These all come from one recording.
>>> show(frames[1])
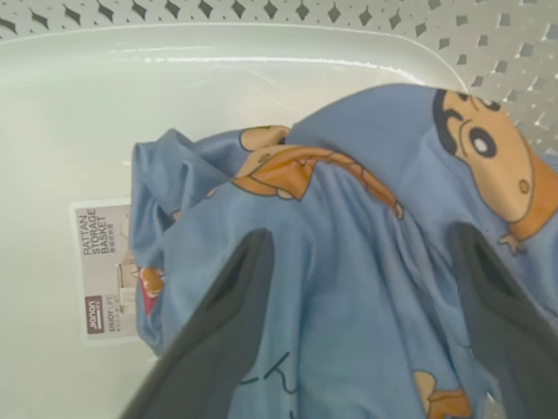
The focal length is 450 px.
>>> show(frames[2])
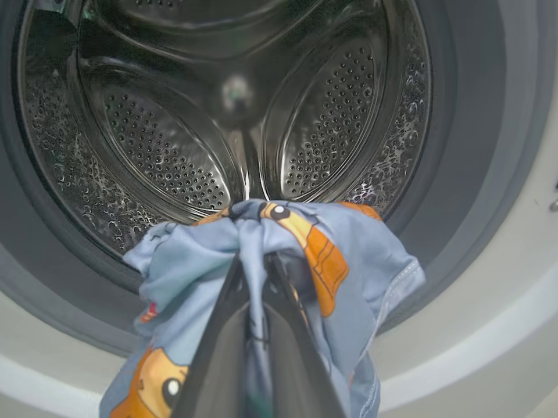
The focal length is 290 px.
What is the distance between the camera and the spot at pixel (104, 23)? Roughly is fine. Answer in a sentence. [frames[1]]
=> I'd say 18 cm.
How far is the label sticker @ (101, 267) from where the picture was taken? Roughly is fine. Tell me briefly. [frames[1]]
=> Approximately 19 cm.
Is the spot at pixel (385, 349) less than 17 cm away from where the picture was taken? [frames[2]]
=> no
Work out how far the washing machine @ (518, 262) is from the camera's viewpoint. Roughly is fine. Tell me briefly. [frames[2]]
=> Roughly 22 cm.
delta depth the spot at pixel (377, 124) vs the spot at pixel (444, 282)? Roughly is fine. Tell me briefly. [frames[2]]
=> 28 cm farther.
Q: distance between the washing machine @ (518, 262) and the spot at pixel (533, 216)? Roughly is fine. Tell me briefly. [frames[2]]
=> Around 4 cm, point to point.
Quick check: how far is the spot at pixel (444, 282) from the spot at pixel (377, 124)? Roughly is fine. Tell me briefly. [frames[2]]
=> Approximately 35 cm.
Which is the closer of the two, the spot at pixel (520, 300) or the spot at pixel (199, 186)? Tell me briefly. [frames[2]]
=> The spot at pixel (520, 300).
